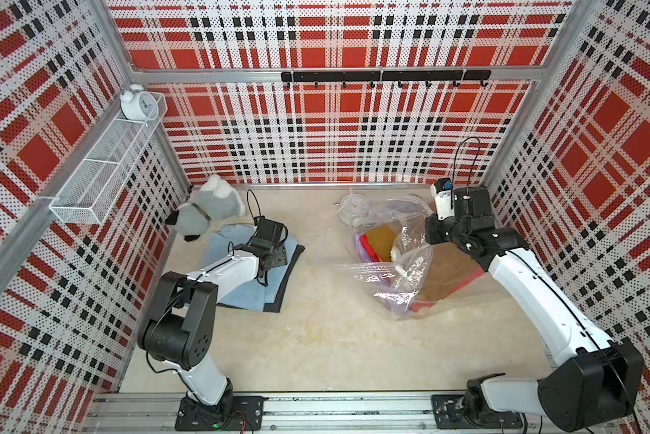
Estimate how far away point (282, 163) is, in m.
1.229
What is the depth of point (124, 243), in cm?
90.2
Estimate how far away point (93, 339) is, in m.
0.774
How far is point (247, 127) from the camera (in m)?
1.090
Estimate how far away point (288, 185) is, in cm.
131.2
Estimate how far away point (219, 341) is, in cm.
87.3
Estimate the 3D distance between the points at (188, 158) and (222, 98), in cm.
30.7
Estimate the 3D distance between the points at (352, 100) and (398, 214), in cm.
40.4
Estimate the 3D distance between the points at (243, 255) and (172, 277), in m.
0.178
